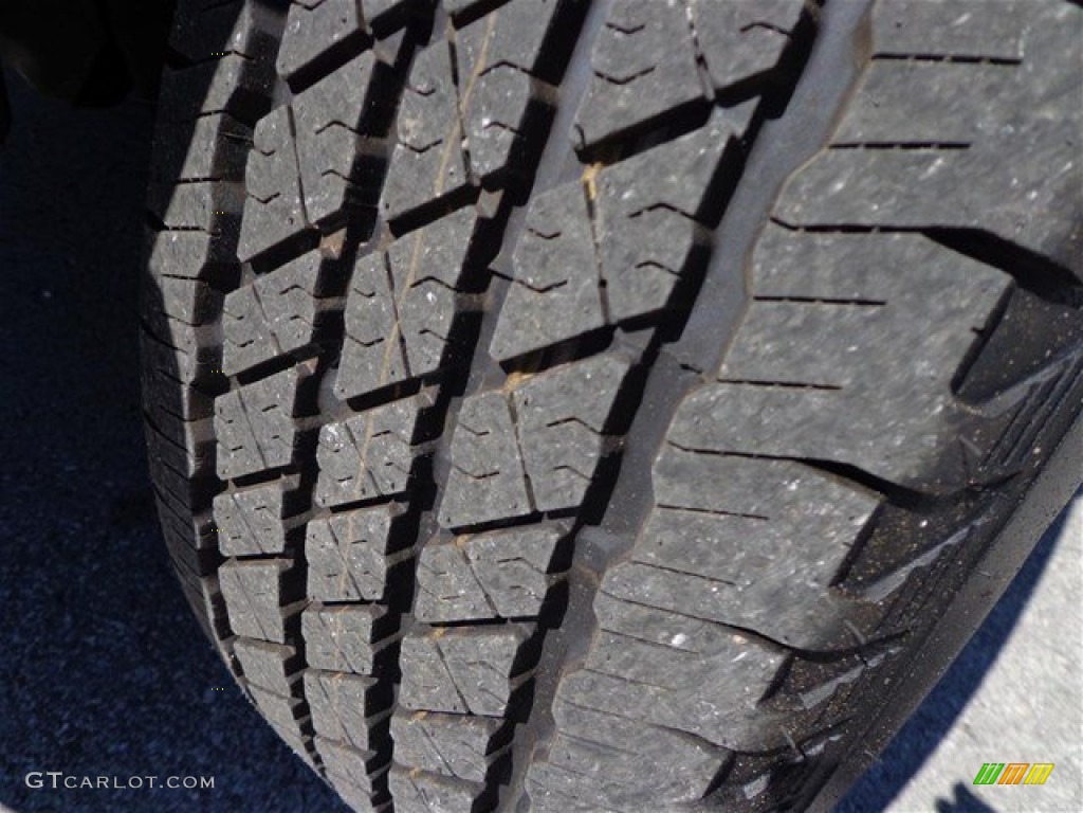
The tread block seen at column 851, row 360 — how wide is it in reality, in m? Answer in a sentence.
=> The tread block seen at column 851, row 360 is roughly 0.046 metres across.
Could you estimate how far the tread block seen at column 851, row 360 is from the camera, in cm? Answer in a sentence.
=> Relative to the camera, the tread block seen at column 851, row 360 sits at a depth of 22.5 centimetres.
